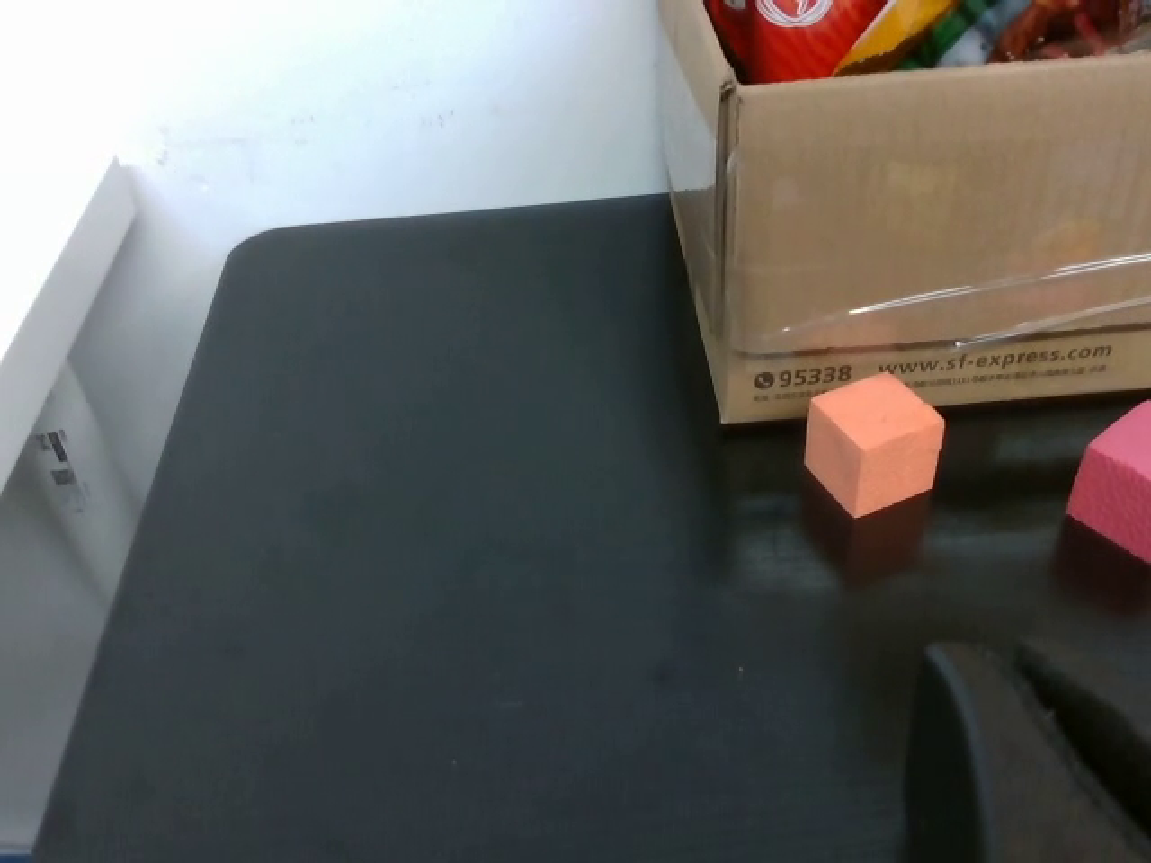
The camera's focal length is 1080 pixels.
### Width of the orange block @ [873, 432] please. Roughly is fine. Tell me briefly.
I'd estimate 55 mm.

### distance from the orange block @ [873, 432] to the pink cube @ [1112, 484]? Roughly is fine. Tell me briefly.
Straight line: 83 mm.

